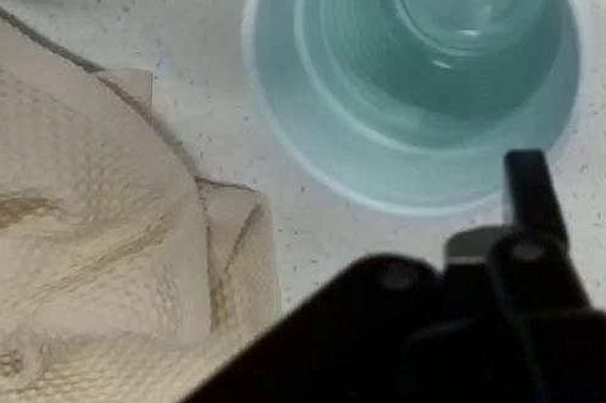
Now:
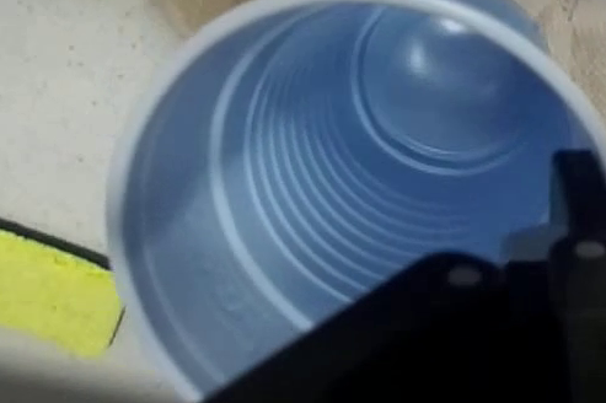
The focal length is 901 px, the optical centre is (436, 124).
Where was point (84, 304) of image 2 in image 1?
out of view
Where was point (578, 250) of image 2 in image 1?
on the gripper
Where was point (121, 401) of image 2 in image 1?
out of view
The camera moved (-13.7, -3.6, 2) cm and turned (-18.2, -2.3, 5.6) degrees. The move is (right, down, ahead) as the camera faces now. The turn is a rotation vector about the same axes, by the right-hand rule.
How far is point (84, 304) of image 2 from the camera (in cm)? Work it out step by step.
Same point in image 1: out of view, so can't triangulate
Depth ≈ 52.6 cm
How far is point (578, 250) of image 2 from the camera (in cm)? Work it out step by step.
Same point in image 1: it moves with the camera, so can't triangulate
Depth ≈ 12.8 cm
